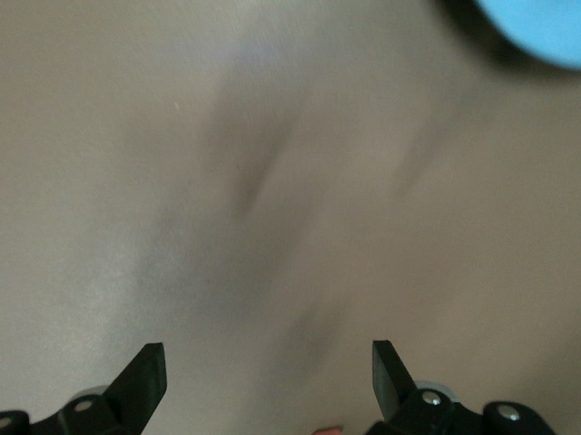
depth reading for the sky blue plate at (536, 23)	18 cm
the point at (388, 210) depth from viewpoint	23 cm
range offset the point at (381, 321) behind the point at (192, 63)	7 cm
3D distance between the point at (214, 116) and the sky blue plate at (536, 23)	18 cm
